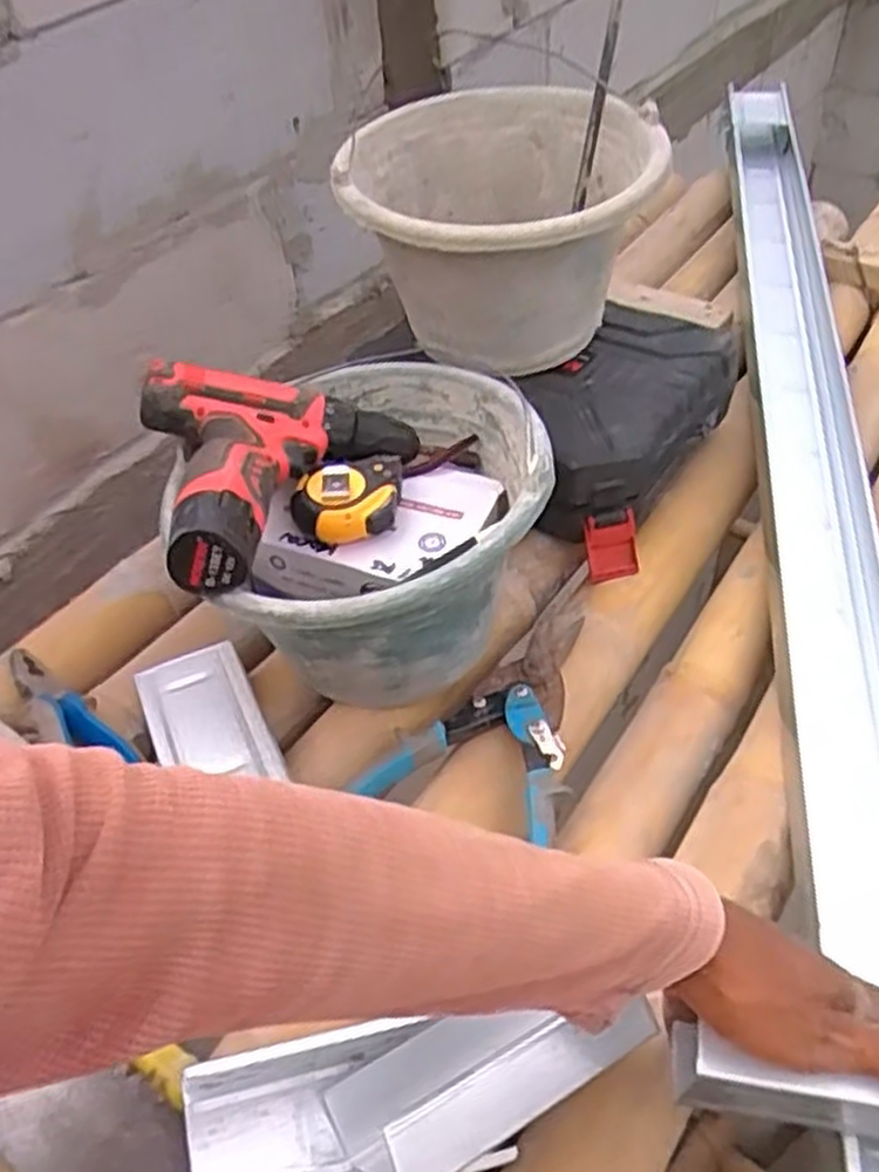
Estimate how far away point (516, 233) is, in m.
0.69
